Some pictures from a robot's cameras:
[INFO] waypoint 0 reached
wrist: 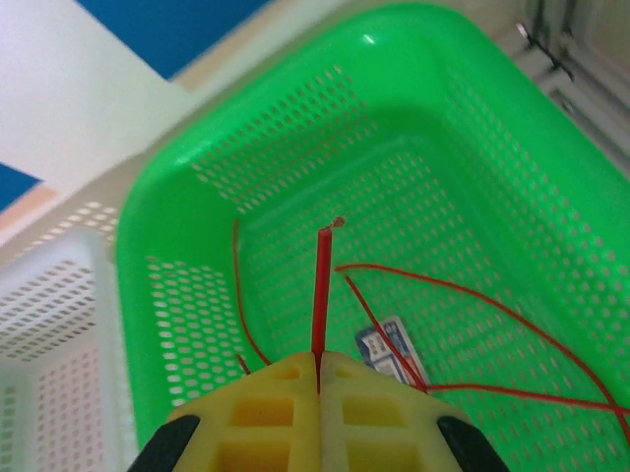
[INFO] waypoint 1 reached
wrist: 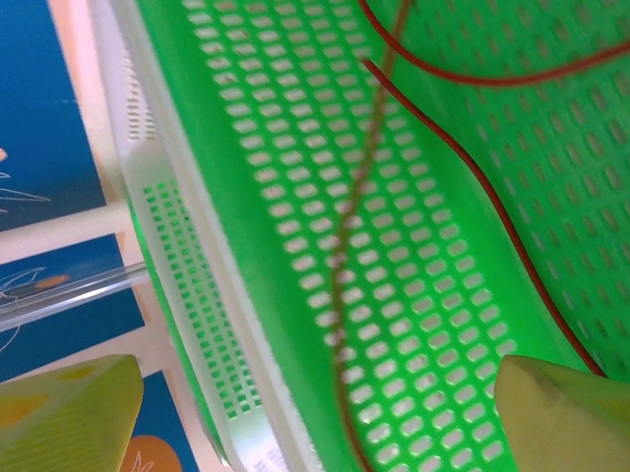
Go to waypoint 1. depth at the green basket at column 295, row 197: 14.8 cm
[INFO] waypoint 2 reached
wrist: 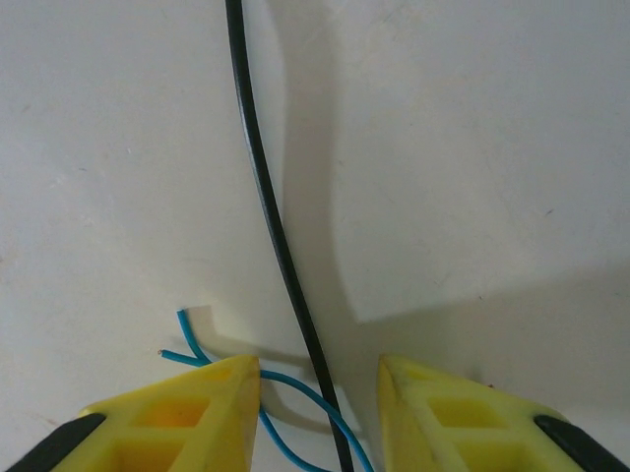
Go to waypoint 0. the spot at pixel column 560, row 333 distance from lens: 22.1 cm
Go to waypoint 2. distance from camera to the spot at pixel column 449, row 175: 8.6 cm
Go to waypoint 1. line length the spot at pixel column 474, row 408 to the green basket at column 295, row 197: 10.4 cm
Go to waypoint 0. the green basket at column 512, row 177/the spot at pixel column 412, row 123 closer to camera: the green basket at column 512, row 177
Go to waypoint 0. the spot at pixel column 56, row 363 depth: 38.6 cm
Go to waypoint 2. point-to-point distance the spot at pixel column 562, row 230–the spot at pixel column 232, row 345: 8.3 cm
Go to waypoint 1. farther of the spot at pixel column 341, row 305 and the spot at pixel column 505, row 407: the spot at pixel column 341, row 305
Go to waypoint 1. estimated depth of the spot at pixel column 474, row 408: 14.3 cm
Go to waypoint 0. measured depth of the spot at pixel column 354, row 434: 6.0 cm
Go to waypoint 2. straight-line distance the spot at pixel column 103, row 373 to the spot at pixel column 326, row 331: 5.9 cm
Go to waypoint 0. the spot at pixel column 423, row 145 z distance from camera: 29.0 cm
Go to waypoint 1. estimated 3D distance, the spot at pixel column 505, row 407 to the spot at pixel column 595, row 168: 8.0 cm
